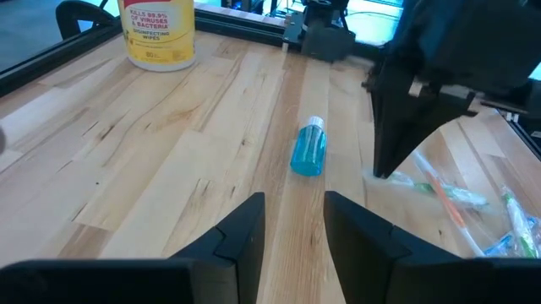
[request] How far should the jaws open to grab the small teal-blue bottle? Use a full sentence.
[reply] The breadth of the small teal-blue bottle is about 3.5 centimeters.
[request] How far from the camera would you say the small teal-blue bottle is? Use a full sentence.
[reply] The camera is separated from the small teal-blue bottle by 31.7 centimeters.
